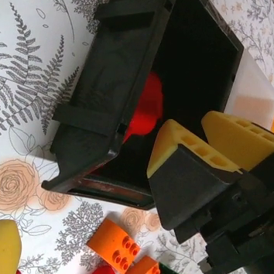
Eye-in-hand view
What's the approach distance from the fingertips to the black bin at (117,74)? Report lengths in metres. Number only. 0.135
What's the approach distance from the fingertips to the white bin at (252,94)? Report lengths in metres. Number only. 0.231
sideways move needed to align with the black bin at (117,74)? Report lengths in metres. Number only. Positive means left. +0.020
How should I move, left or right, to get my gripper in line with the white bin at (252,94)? right
